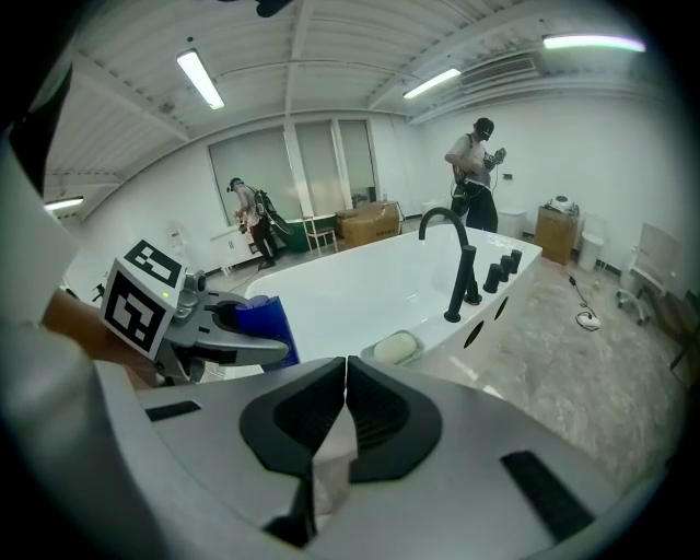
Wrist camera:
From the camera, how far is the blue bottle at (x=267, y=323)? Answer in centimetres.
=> 17.3 cm
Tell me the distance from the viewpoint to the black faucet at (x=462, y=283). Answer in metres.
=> 0.323 m
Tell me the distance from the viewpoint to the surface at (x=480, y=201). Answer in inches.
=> 55.0 in
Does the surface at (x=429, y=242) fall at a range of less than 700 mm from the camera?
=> no
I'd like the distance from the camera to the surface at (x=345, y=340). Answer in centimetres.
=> 96.6 cm
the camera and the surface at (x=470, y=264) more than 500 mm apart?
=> no
